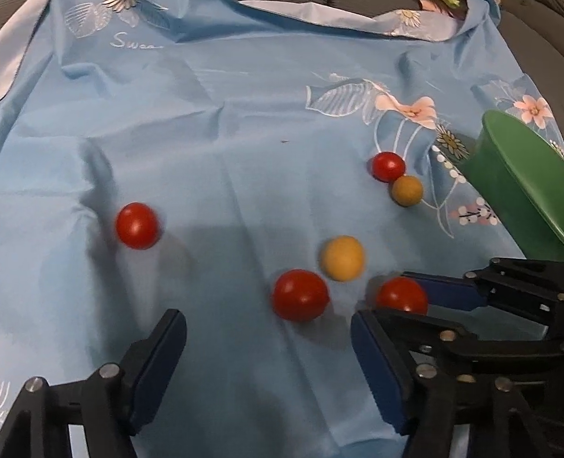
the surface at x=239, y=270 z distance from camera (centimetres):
16
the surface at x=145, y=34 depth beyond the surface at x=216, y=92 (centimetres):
10
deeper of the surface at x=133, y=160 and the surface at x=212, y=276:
surface at x=133, y=160
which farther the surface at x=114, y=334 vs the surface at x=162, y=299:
surface at x=162, y=299
